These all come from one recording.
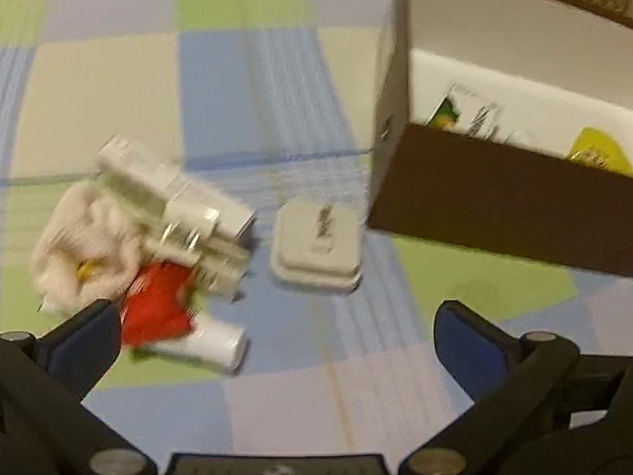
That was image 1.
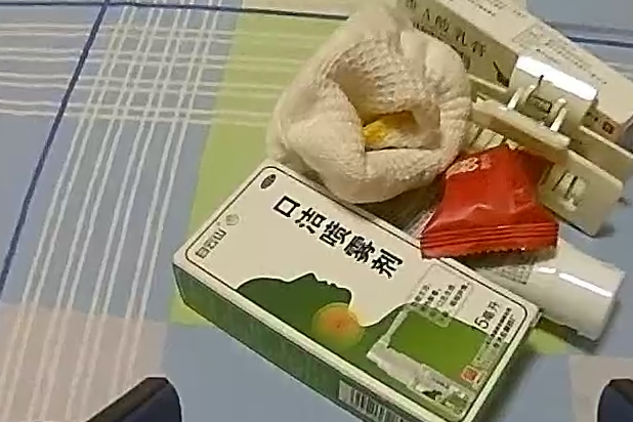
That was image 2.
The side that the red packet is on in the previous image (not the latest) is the left.
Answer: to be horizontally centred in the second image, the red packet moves left.
